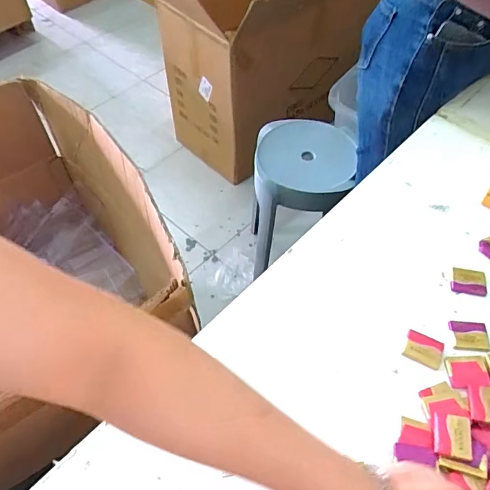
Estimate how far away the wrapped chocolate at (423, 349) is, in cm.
48.8
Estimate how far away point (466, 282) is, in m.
0.534
